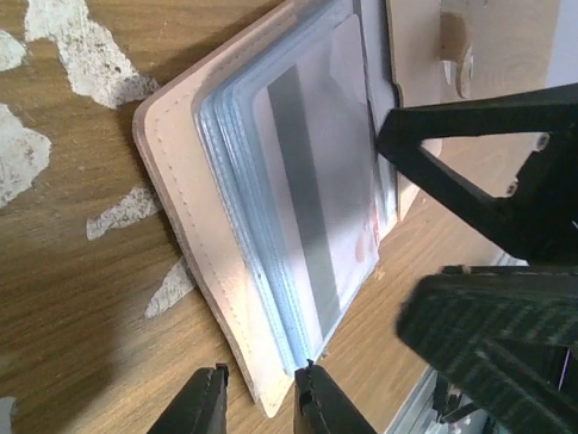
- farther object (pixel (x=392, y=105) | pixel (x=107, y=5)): pixel (x=392, y=105)
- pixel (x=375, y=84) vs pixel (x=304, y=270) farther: pixel (x=375, y=84)
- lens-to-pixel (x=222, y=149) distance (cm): 10
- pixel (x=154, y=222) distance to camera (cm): 10
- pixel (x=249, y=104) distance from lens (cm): 10
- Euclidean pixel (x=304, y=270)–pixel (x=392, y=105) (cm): 7
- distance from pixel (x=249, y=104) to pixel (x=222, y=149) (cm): 1
